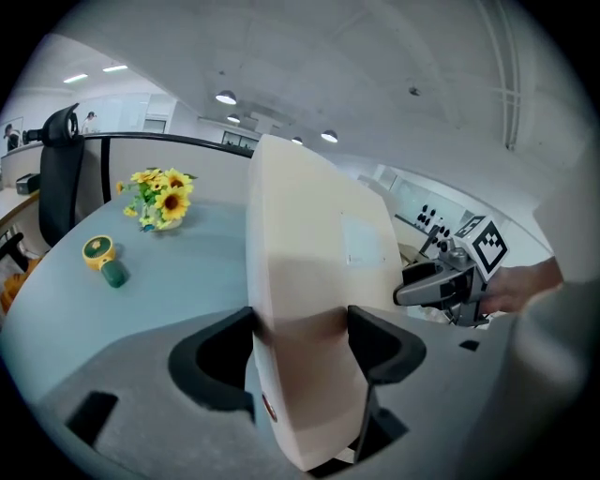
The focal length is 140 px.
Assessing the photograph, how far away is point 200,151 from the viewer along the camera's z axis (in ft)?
1.533

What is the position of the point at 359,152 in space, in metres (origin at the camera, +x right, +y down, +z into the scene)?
(1.945, -2.728, 3.921)

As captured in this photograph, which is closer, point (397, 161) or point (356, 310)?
point (356, 310)

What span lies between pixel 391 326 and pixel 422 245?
2862 mm

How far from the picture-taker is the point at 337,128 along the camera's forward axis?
4.242 m

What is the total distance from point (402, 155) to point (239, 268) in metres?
4.148

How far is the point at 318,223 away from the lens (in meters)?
0.113

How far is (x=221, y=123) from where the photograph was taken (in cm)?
473.1

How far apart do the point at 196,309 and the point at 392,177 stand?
234.26 inches

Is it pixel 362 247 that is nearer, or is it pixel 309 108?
pixel 362 247

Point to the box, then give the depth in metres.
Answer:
[308, 245], 0.105 metres

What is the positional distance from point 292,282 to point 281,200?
6.1 centimetres

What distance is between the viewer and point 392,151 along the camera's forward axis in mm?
2924

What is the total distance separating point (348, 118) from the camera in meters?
3.476

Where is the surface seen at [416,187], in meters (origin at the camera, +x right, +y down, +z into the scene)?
(4.020, -1.715, 3.835)

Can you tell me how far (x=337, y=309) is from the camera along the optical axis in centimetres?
10.4

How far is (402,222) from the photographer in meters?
1.321

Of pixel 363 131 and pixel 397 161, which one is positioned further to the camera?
pixel 363 131
